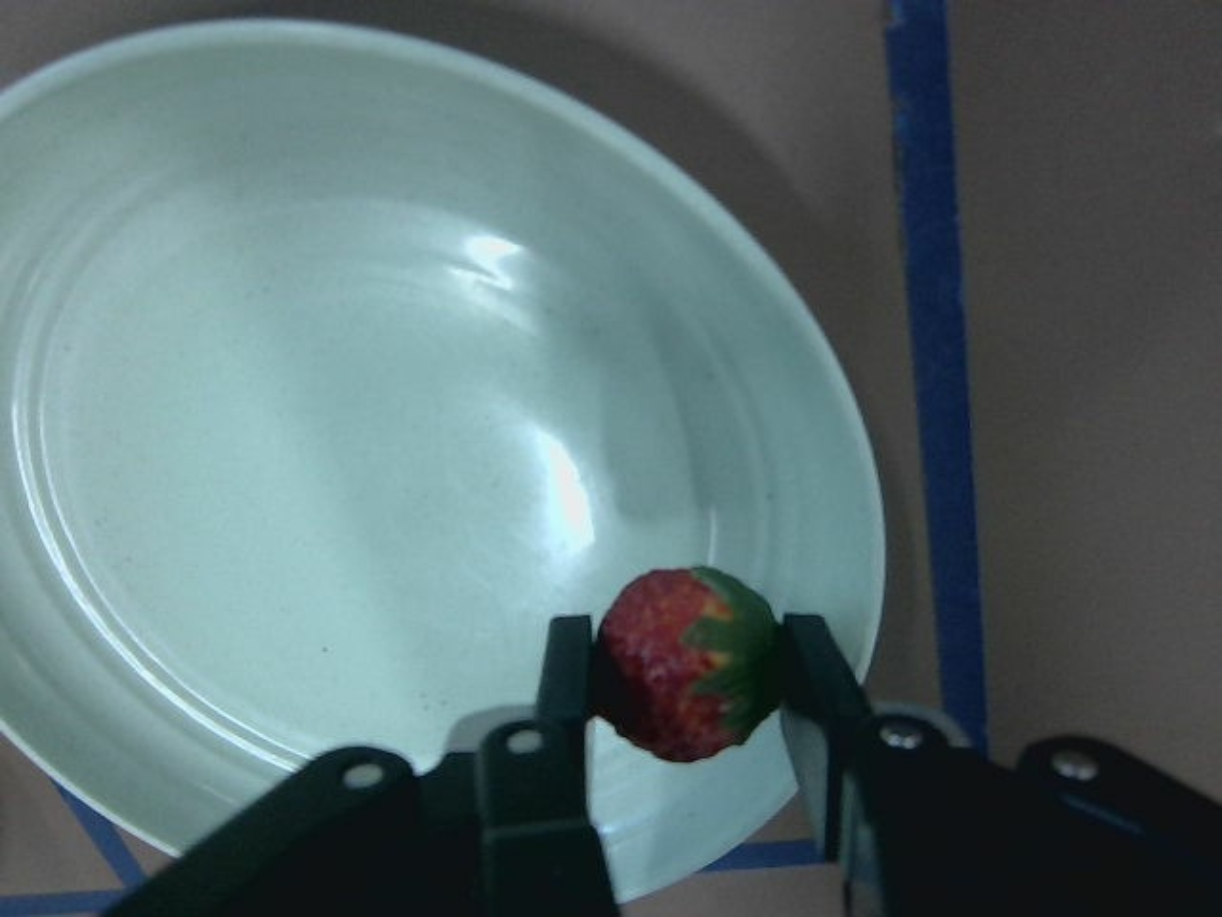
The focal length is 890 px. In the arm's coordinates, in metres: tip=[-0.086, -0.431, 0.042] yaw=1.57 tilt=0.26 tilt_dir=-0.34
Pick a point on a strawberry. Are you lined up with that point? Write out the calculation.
Strawberry: pixel (684, 648)
Where the gripper would land: (690, 672)
Offset right in the image ≈ -0.001 m
Offset up in the image ≈ 0.015 m
Image right, in the arm's axes = (cos(yaw), sin(yaw)) = (cos(1.57), sin(1.57)) = (0.001, 1.000)
Image up, in the arm's axes = (-sin(yaw), cos(yaw)) = (-1.000, 0.001)
Move = offset right · image right + offset up · image up = -0.001 · (0.001, 1.000) + 0.015 · (-1.000, 0.001) = (-0.015, -0.001) m
Target = tip + move = (-0.086, -0.431) + (-0.015, -0.001) = (-0.101, -0.432) m
Distance to move = √((-0.015)² + (-0.001)²) = 0.015 m
Lined up (within 0.02 m)? 0.015 < 0.02, so yes
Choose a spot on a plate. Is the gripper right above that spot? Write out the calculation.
Plate: pixel (388, 362)
Where the gripper would land: (690, 672)
Offset right in the image ≈ -0.060 m
Offset up in the image ≈ 0.046 m
Image right, in the arm's axes = (cos(yaw), sin(yaw)) = (cos(1.57), sin(1.57)) = (0.001, 1.000)
Image up, in the arm's axes = (-sin(yaw), cos(yaw)) = (-1.000, 0.001)
Move = offset right · image right + offset up · image up = -0.060 · (0.001, 1.000) + 0.046 · (-1.000, 0.001) = (-0.046, -0.060) m
Target = tip + move = (-0.086, -0.431) + (-0.046, -0.060) = (-0.132, -0.491) m
Distance to move = √((-0.046)² + (-0.060)²) = 0.076 m
Lined up (within 0.02 m)? 0.076 ≥ 0.02, so no
